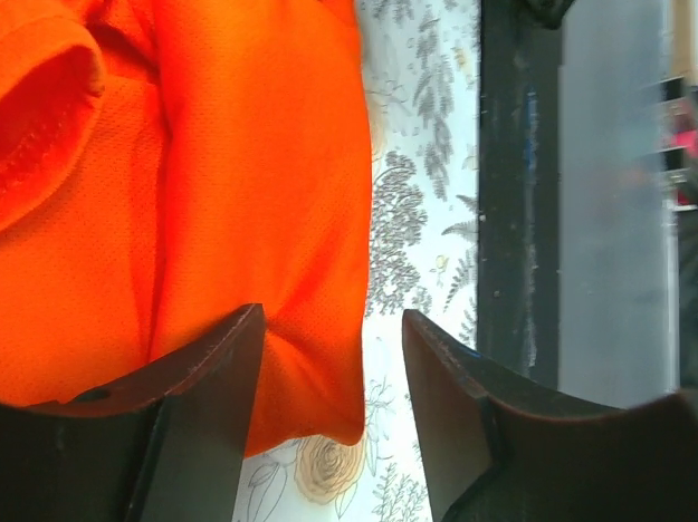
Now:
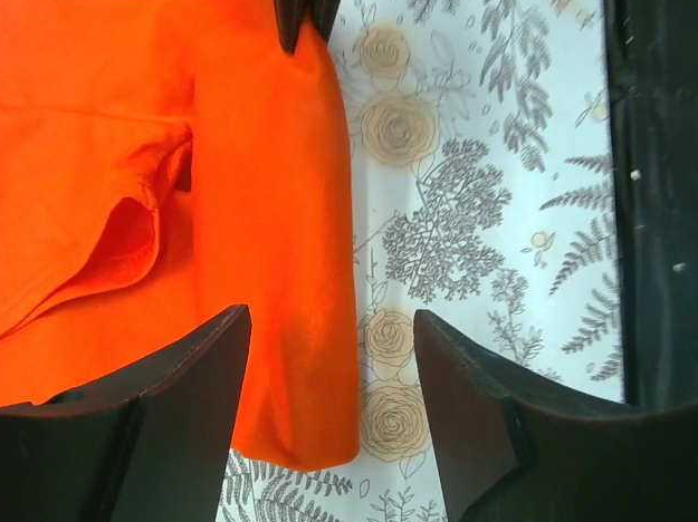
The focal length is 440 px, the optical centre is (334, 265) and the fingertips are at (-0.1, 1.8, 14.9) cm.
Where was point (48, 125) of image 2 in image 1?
out of view
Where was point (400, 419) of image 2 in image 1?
[338, 451]
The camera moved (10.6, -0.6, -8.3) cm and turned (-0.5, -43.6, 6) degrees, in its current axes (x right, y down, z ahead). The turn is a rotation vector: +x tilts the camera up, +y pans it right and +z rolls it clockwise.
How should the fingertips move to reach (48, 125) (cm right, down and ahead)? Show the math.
Match in image 1: out of view, so can't triangulate
Estimated depth ≈ 21.6 cm
Right of the camera ≈ -14.2 cm
Down from the camera ≈ -7.0 cm
From the fingertips = (right, down, depth) − fingertips = (-14.2, -7.0, 21.6) − (-0.1, 1.8, 14.9) = (-14.1, -8.8, 6.7) cm
Would closing now pinch that exact spot? no
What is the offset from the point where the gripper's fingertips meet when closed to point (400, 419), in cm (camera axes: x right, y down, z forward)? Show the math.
Match in image 1: (338, 451)
Lens distortion: small
With the camera's turn undone = (338, 451) rotated by (0.5, 43.6, -6) degrees = (793, 498)
Shift in x = 793 − 400 = 393 px
Pixels from centre = 793 − 334 = 459 px
Depth = (focal length × move right − pixels from centre × move ahead) / shift = (440 × 10.6 − 459 × (-8.3)) / 393 = (4664 − (-3809.7)) / 393 = 8473.7 / 393 = 21.6 cm
Right of the camera ≈ 3.3 cm
Down from the camera ≈ 7.7 cm
From the fingertips = (right, down, depth) − fingertips = (3.3, 7.7, 21.6) − (-0.1, 1.8, 14.9) = (3.4, 5.9, 6.7) cm
Would closing now pinch that exact spot? no
